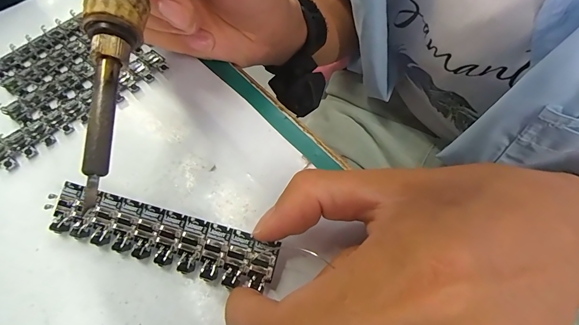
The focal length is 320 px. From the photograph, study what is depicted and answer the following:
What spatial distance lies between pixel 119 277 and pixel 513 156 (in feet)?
0.88

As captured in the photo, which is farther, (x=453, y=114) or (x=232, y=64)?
(x=453, y=114)

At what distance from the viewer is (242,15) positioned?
18.6 centimetres

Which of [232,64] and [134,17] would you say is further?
[232,64]

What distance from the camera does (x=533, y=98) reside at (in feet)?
0.65

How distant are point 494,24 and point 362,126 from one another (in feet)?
0.69

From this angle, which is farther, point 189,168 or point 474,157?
point 474,157

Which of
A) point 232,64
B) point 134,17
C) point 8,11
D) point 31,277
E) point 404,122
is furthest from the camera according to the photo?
point 404,122

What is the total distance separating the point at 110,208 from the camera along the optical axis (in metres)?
0.15

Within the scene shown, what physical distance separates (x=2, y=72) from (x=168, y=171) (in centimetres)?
14.3

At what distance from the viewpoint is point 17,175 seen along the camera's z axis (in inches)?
6.87

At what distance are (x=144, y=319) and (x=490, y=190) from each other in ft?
0.48

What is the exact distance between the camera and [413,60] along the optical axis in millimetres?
293

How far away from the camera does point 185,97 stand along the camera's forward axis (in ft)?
0.62

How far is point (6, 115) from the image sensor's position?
0.624 feet

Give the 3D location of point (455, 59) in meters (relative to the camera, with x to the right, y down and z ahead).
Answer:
(0.123, -0.077, 0.240)

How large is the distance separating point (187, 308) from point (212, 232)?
33mm

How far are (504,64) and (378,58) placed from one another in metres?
0.10

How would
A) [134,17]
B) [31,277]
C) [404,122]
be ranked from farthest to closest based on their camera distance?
[404,122]
[31,277]
[134,17]

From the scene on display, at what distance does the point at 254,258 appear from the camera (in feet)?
0.46

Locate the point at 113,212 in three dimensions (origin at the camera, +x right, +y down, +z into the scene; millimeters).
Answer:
(-82, 24, 151)

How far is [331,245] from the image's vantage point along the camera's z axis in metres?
0.15

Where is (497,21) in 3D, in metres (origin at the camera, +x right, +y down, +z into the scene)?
(0.126, -0.086, 0.196)
